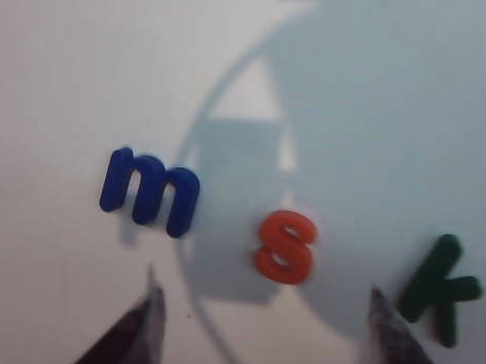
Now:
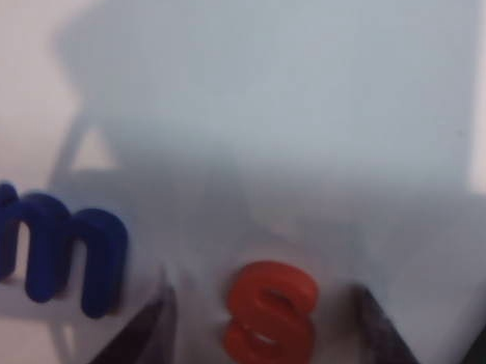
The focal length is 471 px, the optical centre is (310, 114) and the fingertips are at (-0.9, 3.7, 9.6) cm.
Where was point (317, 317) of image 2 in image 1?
[315, 248]
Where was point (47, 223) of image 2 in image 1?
[151, 173]
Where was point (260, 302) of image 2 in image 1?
[280, 235]
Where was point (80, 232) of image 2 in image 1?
[172, 181]
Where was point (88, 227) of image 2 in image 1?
[177, 178]
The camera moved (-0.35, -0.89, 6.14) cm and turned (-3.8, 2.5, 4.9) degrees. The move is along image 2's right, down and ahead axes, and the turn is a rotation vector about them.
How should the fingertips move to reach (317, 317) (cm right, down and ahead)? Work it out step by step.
In image 1: (315, 248)
Lens distortion: small
Corrected for the turn = (315, 248) rotated by (3.8, -2.5, -4.9) degrees = (304, 215)
Parallax in y = 215 - 317 = -102 px
Pixels from centre = 215 - 114 = 101 px
Depth = (focal length * move down - pixels from centre * move ahead) / parallax = (471 * (-0.89) - 101 * 6.14) / (-102) = (-419.19 - 620.14) / (-102) = -1039.33 / (-102) = 10.2 cm
Right of the camera = (x - centre x) * depth / focal length = (317 - 310) * 10.2 / 471 = 0.2 cm
Down from the camera = (y - centre y) * depth / focal length = (317 - 114) * 10.2 / 471 = 4.4 cm
From the fingertips = (right, down, depth) - fingertips = (0.2, 4.4, 10.2) - (-0.9, 3.7, 9.6) = (1.1, 0.7, 0.6) cm
Would closing now pinch that exact spot? yes
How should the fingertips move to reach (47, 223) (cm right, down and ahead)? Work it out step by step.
In image 1: (151, 173)
Lens distortion: small
Corrected for the turn = (151, 173) rotated by (3.8, -2.5, -4.9) degrees = (133, 157)
Parallax in x = 133 - 47 = 86 px
Pixels from centre = 133 - 310 = -177 px
Depth = (focal length * move right - pixels from centre * move ahead) / parallax = (471 * (-0.35) - (-177) * 6.14) / 86 = (-164.85 - (-1086.78)) / 86 = 921.93 / 86 = 10.7 cm
Right of the camera = (x - centre x) * depth / focal length = (47 - 310) * 10.7 / 471 = -6.0 cm
Down from the camera = (y - centre y) * depth / focal length = (223 - 114) * 10.7 / 471 = 2.5 cm
From the fingertips = (right, down, depth) - fingertips = (-6.0, 2.5, 10.7) - (-0.9, 3.7, 9.6) = (-5.1, -1.2, 1.1) cm
Would closing now pinch that exact spot? no
